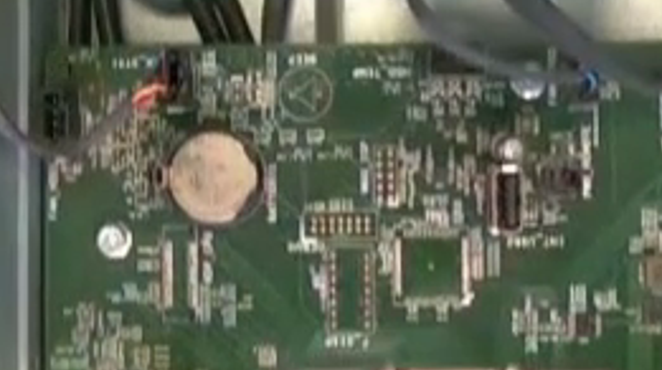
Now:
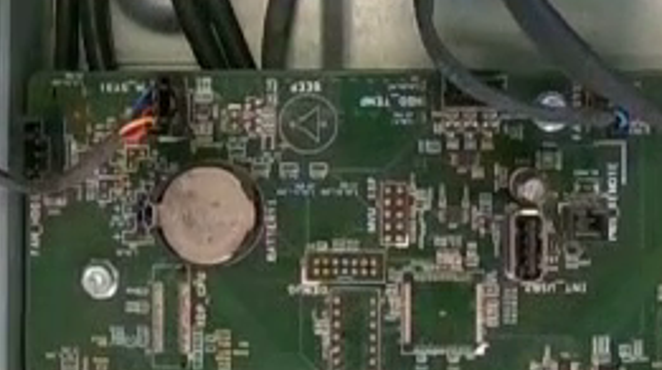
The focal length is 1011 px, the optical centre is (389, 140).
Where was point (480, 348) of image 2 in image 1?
[466, 299]
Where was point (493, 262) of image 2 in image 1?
[477, 219]
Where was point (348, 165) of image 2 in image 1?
[343, 131]
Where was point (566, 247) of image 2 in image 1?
[544, 204]
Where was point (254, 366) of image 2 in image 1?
[258, 318]
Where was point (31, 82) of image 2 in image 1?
[49, 57]
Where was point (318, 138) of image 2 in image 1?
[314, 107]
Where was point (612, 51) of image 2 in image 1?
[585, 25]
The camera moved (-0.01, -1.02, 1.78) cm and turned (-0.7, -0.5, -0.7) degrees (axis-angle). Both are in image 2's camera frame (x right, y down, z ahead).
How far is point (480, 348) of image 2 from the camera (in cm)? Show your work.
Match in image 1: (466, 299)
Lens distortion: small
Without the rotation = (466, 299) rotated by (0.7, 0.5, 0.7) degrees = (473, 287)
Parallax in y = 287 - 348 = -61 px
Pixels from centre = 287 - 140 = 147 px
Depth = (focal length × move down - pixels from centre × move ahead) / parallax = (1011 × (-1.02) - 147 × 1.78) / (-61) = (-1031.22 - 261.66) / (-61) = -1292.88 / (-61) = 21.2 cm
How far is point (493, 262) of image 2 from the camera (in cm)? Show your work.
Match in image 1: (477, 219)
Lens distortion: small
Without the rotation = (477, 219) rotated by (0.7, 0.5, 0.7) degrees = (485, 208)
Parallax in y = 208 - 262 = -54 px
Pixels from centre = 208 - 140 = 68 px
Depth = (focal length × move down - pixels from centre × move ahead) / parallax = (1011 × (-1.02) - 68 × 1.78) / (-54) = (-1031.22 - 121.04) / (-54) = -1152.26 / (-54) = 21.3 cm
